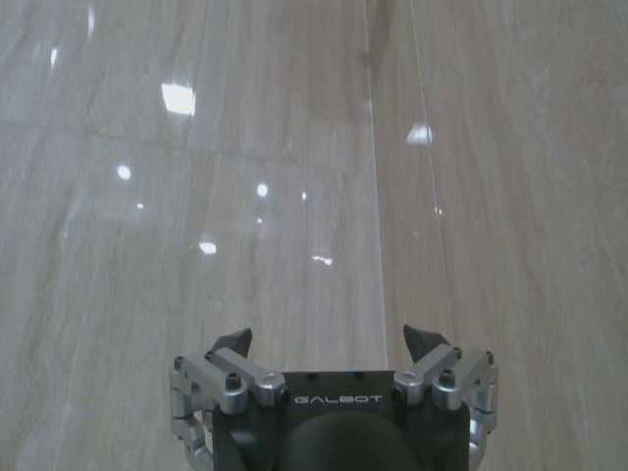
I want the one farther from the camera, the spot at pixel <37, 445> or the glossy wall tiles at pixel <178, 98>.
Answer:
The glossy wall tiles at pixel <178, 98>, by depth.
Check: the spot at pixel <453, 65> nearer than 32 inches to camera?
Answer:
Yes.
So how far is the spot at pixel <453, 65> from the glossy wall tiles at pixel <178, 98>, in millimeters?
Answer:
The distance is about 639 millimeters.
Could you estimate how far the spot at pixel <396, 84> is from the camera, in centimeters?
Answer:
Depth: 74.8 centimeters.
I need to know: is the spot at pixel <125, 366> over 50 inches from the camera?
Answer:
No.
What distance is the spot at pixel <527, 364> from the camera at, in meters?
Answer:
Roughly 0.356 meters from the viewpoint.
